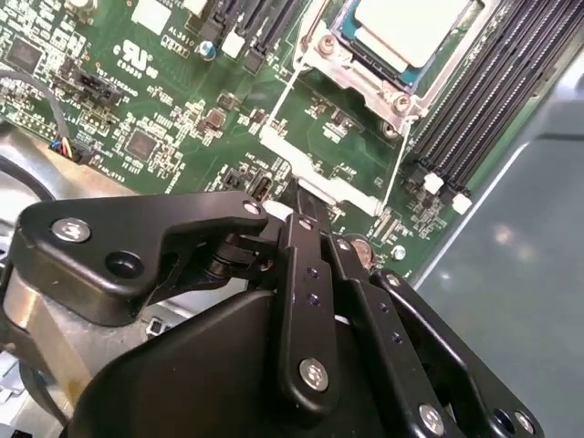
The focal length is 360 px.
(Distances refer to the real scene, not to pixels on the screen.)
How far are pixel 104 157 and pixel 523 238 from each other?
198 millimetres

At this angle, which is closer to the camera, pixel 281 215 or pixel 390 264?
pixel 281 215

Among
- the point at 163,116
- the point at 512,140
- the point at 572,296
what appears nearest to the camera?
the point at 572,296

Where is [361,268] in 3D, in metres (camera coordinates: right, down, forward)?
(0.023, 0.016, 0.118)

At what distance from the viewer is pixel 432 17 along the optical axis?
0.166 m

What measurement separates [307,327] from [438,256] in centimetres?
15.2

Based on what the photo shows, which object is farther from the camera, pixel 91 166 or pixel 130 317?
pixel 91 166

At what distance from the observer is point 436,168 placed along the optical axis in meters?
0.186

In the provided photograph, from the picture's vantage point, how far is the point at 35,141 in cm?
17.5

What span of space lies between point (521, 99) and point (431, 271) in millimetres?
103

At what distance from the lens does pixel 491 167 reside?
19.6cm

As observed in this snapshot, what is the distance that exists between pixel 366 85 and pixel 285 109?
1.60 inches

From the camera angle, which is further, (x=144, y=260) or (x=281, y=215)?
(x=281, y=215)

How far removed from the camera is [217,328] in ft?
0.237

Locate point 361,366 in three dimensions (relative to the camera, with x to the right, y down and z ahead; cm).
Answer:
(1.6, 3.4, 8.2)

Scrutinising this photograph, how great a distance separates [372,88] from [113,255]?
14.7 cm

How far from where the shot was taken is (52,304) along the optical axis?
0.208 feet

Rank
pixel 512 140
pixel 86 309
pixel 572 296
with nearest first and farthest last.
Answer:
pixel 86 309
pixel 572 296
pixel 512 140

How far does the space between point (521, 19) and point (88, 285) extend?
8.68 inches

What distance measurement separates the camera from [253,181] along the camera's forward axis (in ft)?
0.595

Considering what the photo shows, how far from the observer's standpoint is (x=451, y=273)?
0.190 meters

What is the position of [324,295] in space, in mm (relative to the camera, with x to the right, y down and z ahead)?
(8, 19, 89)

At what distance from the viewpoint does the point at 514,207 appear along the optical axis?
0.177 metres
